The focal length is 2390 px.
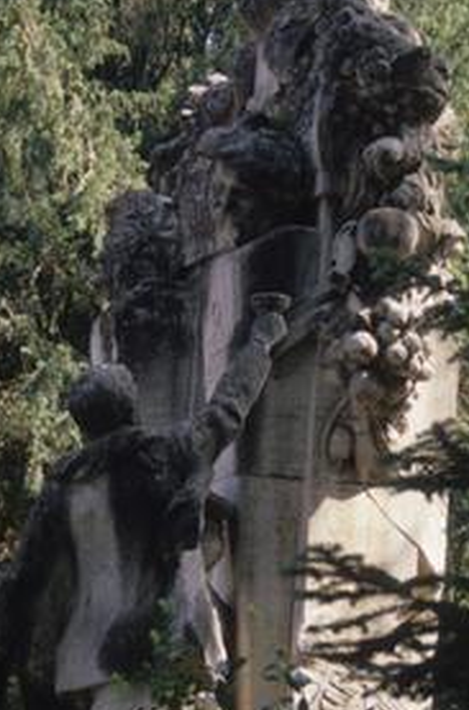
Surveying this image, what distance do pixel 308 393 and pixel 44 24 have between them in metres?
12.4

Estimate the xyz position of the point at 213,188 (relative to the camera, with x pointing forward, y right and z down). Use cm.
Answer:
(1061, -9, -74)

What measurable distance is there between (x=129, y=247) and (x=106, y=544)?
9.10ft

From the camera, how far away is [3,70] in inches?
836

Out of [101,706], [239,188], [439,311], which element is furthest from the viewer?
[239,188]

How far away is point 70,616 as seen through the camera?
8.93 m

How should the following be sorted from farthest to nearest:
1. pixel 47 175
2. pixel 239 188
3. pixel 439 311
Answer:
pixel 47 175
pixel 239 188
pixel 439 311

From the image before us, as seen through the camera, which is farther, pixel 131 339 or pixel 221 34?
pixel 221 34

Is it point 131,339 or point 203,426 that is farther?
point 131,339

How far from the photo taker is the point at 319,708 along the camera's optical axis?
8737 mm

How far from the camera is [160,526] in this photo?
347 inches

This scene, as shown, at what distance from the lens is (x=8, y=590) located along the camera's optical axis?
9.04m

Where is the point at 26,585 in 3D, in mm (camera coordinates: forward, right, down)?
(8997, -783, 870)

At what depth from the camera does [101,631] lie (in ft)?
29.1

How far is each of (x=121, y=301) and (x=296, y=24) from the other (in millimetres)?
1526

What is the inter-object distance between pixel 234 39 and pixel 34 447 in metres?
5.71

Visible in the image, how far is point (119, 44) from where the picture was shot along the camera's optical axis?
22891 millimetres

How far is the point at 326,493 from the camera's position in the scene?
10.1m

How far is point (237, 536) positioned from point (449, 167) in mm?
3822

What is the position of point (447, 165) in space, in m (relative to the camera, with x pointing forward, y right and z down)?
(6.53, 0.58, -0.52)

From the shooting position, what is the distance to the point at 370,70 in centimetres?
1015

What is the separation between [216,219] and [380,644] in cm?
563

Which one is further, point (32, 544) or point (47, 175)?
point (47, 175)
